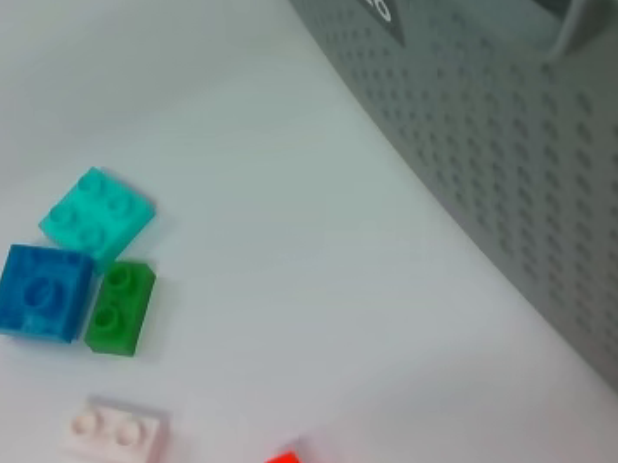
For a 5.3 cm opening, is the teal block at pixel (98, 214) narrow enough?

Yes

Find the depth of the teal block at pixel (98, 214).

About 390 mm

